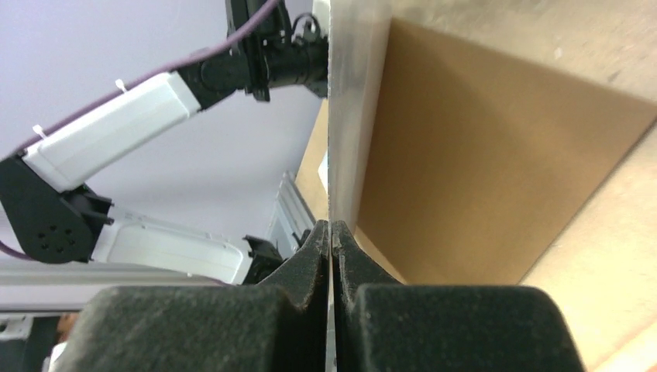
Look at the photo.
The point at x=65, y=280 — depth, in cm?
Approx. 85.9 centimetres.
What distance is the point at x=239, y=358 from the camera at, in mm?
Approx. 30 millimetres.
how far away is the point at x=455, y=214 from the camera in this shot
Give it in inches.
Approx. 14.4 inches.
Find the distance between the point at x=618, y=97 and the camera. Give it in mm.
Approx. 249 millimetres.
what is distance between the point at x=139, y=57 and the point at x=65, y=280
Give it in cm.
Approx. 64.8 centimetres.
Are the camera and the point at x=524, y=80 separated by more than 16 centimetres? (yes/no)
Yes.
